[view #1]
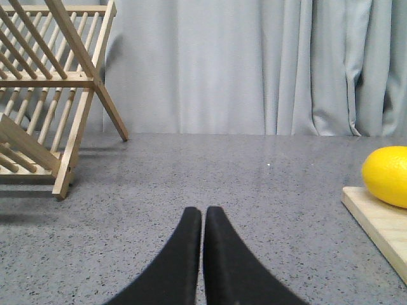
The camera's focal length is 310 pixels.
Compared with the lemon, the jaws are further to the left in the image.
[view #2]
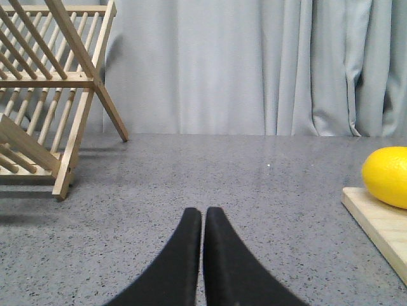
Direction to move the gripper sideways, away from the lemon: left.
